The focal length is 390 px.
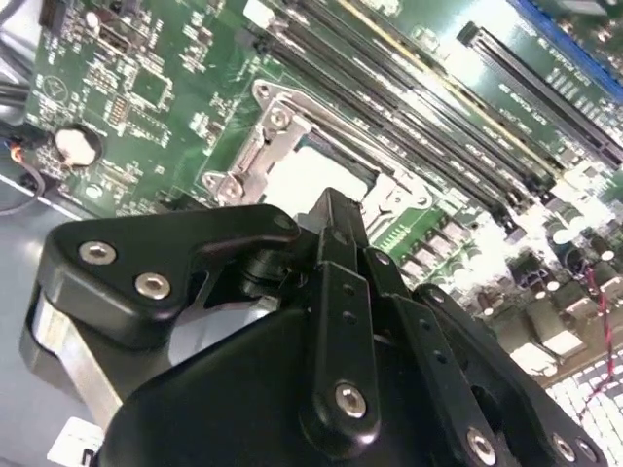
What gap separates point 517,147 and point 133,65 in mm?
181

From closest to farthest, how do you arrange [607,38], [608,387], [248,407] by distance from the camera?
[248,407] → [607,38] → [608,387]

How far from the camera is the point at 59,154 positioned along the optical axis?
207 millimetres

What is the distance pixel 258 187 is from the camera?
0.20 m

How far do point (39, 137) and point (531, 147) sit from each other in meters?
0.24

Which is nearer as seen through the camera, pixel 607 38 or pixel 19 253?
pixel 607 38

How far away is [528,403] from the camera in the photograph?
0.281 ft

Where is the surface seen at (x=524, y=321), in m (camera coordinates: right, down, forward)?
(0.124, 0.052, 0.221)

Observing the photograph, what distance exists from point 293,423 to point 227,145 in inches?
6.15

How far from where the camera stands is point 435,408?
2.75 inches

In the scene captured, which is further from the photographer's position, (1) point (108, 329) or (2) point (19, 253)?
(2) point (19, 253)

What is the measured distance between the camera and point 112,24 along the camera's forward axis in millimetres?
158

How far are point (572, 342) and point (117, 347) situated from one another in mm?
225

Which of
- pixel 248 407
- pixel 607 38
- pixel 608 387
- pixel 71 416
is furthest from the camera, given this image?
pixel 608 387

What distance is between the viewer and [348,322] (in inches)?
3.29

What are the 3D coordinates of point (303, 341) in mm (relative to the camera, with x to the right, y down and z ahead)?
(-1, 23, 79)

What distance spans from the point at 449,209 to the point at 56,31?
20.5cm

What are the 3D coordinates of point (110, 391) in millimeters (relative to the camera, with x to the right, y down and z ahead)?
(-33, 26, 63)

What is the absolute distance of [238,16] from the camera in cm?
16.1

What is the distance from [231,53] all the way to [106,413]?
0.498 feet

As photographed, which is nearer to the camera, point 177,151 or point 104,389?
point 104,389

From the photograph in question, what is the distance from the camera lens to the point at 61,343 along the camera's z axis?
0.07 meters

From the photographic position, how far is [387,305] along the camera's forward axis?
10.2 cm
